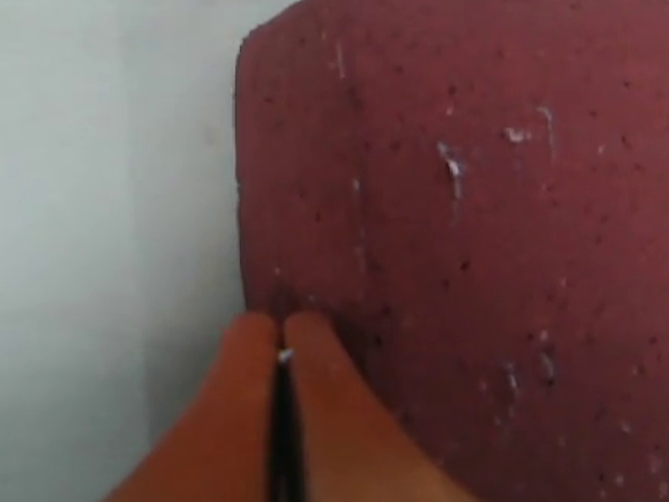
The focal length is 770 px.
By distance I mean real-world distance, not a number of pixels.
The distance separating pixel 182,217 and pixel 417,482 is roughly 8.8 cm.
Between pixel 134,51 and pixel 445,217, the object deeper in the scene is pixel 134,51.
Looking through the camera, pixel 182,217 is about 15.1 cm away.
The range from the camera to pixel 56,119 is 13.9 cm.
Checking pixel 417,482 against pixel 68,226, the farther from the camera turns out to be pixel 68,226.
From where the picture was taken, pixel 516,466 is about 11.6 cm away.
